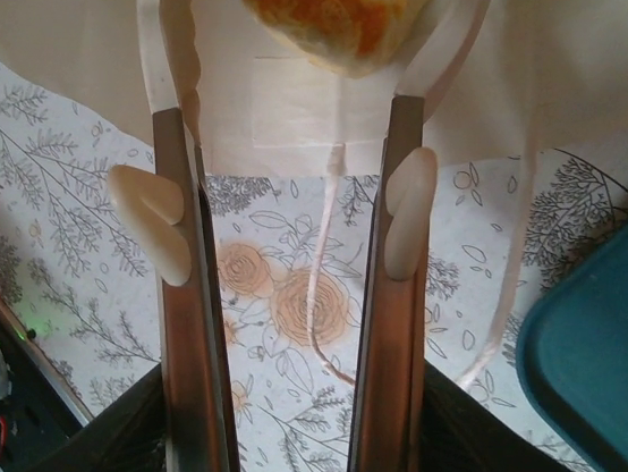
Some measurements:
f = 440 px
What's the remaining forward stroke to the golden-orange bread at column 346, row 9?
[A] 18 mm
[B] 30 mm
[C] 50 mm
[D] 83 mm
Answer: [D]
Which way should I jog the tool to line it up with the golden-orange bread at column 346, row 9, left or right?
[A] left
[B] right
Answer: [B]
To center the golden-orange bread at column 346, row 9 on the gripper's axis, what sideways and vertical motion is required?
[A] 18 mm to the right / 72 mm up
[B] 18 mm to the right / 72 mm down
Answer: [A]
